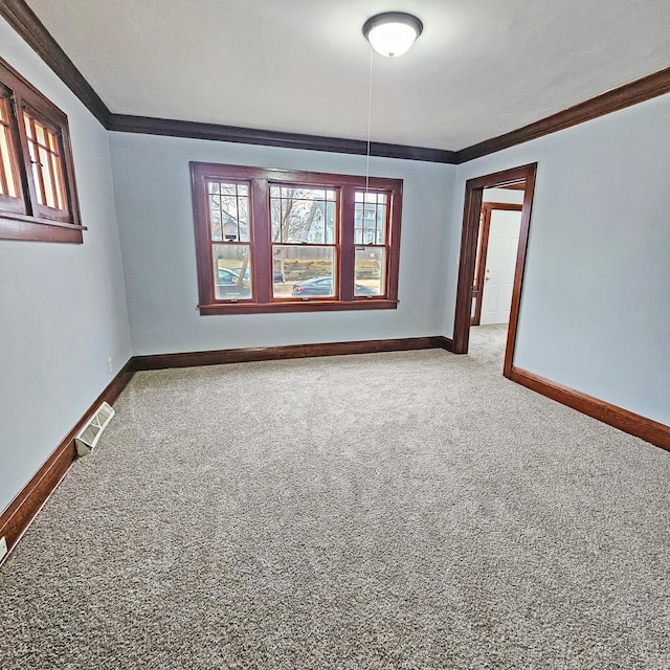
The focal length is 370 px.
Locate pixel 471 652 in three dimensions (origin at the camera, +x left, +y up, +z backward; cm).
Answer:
(-46, -106, -122)

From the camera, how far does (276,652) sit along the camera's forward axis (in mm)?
1215

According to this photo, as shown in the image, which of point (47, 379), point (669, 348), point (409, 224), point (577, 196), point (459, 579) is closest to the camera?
point (459, 579)

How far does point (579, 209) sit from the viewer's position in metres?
3.09

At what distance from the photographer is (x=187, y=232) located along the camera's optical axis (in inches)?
152

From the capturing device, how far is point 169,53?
232 cm

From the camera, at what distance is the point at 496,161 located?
3.98m

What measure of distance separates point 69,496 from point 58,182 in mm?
2042

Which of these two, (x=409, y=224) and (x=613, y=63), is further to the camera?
(x=409, y=224)

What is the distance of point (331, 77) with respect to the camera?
2623 mm

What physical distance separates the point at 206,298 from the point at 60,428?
211 centimetres

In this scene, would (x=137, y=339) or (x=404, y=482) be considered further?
(x=137, y=339)

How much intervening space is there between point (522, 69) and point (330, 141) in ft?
6.93

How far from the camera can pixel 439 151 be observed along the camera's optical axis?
4461 millimetres

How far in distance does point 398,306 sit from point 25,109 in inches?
153

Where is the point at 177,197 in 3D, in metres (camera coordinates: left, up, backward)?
(1.62, 1.42, -3.76)

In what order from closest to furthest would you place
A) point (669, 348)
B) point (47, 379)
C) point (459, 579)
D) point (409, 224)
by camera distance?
point (459, 579) < point (47, 379) < point (669, 348) < point (409, 224)

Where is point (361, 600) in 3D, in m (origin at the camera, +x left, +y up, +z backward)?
(-0.10, -1.02, -1.41)

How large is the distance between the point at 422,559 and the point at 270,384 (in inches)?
91.2

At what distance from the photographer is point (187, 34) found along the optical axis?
2102 mm

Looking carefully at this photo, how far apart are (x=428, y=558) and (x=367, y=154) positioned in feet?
13.4

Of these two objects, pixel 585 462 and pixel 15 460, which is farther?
pixel 585 462

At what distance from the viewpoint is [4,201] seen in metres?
1.83
